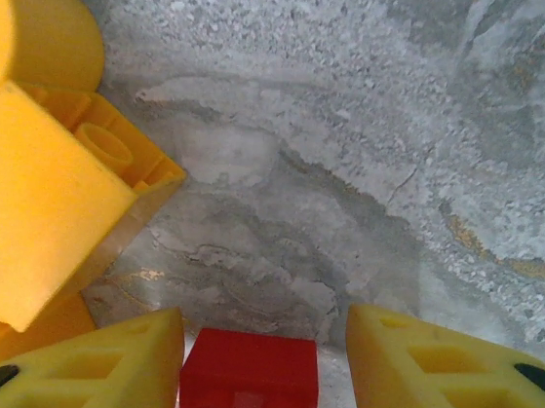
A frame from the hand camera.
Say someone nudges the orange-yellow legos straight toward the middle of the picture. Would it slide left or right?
Right
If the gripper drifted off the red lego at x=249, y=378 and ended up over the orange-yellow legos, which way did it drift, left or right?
Left
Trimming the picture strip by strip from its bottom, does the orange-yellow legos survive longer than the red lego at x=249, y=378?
Yes
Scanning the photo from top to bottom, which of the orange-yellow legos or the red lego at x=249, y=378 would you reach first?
The orange-yellow legos
